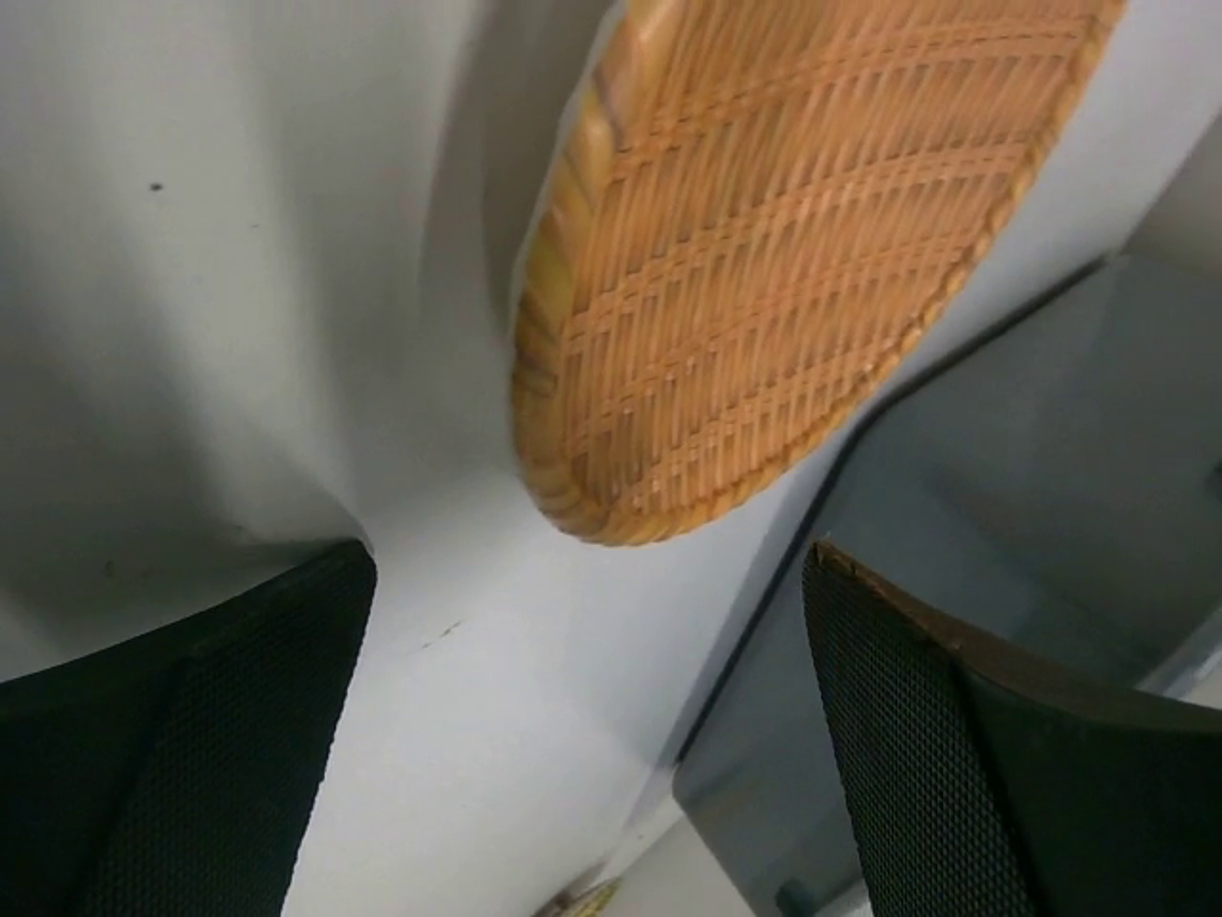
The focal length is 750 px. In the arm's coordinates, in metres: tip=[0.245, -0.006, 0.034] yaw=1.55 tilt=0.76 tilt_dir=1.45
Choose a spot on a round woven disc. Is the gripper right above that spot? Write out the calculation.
Round woven disc: pixel (787, 176)
Spot straight below the gripper: (562, 532)
Offset right in the image: about 0.071 m
Offset up in the image: about 0.043 m
Image right, in the arm's axes = (cos(yaw), sin(yaw)) = (cos(1.55), sin(1.55)) = (0.021, 1.000)
Image up, in the arm's axes = (-sin(yaw), cos(yaw)) = (-1.000, 0.021)
Move = offset right * image right + offset up * image up = 0.071 * (0.021, 1.000) + 0.043 * (-1.000, 0.021) = (-0.042, 0.072) m
New position = tip + move = (0.245, -0.006) + (-0.042, 0.072) = (0.203, 0.066) m
Distance to move = sqrt((-0.042)^2 + 0.072^2) = 0.083 m
Lined up (within 0.02 m)? 0.083 >= 0.02, so no
